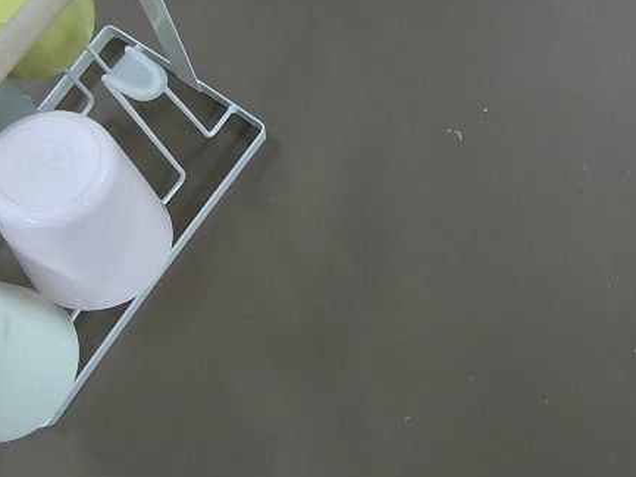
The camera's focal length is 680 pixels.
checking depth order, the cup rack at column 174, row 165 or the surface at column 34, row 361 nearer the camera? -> the surface at column 34, row 361
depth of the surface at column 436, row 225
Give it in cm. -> roughly 43.7 centimetres
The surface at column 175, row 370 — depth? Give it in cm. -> roughly 41.7 centimetres
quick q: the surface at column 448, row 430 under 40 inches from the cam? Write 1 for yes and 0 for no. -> 1
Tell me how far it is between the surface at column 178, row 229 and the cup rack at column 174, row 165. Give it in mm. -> roughly 46 millimetres
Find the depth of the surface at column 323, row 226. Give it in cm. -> roughly 43.6 centimetres
